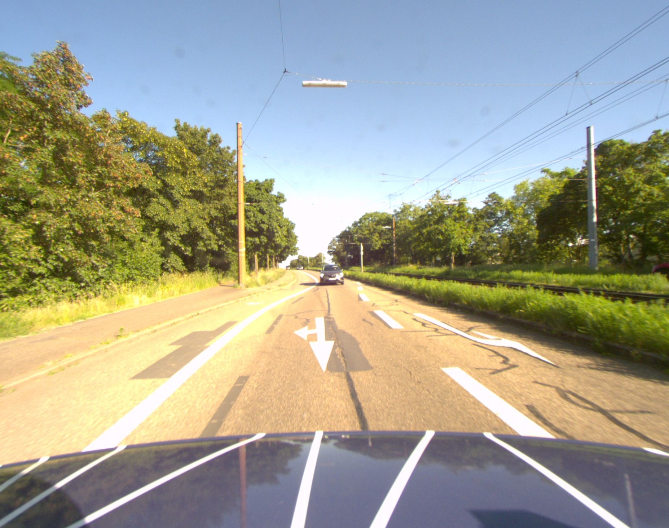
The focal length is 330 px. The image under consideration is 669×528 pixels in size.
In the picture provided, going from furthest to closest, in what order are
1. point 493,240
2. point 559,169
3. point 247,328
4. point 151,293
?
point 493,240 → point 559,169 → point 151,293 → point 247,328

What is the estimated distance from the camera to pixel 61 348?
6664 millimetres

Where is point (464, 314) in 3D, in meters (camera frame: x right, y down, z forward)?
(3.71, 1.45, 9.64)

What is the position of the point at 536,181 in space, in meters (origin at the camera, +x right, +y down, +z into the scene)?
(34.62, -14.22, 58.70)

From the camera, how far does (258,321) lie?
9942 mm

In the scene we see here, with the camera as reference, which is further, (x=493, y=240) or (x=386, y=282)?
(x=493, y=240)

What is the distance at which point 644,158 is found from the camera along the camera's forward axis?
2770 centimetres

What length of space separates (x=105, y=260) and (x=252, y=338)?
10925 mm

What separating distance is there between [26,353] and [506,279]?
22.7 metres

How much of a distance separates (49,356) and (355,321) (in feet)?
22.1

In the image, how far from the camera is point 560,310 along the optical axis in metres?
6.74

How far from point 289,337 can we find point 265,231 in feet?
68.7

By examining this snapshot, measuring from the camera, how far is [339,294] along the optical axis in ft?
55.8

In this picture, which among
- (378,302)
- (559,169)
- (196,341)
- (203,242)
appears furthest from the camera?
(559,169)

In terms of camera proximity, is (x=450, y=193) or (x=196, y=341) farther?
(x=450, y=193)

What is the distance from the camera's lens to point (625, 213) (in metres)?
26.5

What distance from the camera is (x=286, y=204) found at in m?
23.3

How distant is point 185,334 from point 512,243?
43.6 meters

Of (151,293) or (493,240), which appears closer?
(151,293)

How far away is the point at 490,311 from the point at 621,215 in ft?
99.4

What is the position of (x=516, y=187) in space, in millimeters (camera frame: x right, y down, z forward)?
(31479, -13319, 59042)

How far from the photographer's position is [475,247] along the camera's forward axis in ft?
177

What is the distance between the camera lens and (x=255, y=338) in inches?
300
